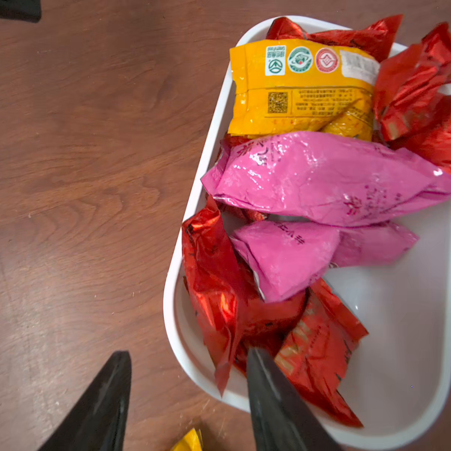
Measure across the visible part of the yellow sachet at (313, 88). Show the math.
Physical size ≈ 8.7 cm
Edge pixels: (236, 87), (373, 90)
Size in the image = √((373 - 236)² + (90 - 87)²) = 137 px
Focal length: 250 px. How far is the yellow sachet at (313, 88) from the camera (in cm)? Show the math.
Depth = focal length × physical size / size in the image = 250 × 8.7 / 137 = 15.9 cm
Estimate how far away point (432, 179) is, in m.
0.13
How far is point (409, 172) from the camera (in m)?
0.13
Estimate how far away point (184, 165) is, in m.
0.22
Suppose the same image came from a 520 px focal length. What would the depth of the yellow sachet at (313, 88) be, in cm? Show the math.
Depth = focal length × physical size / size in the image = 520 × 8.7 / 137 = 33.0 cm
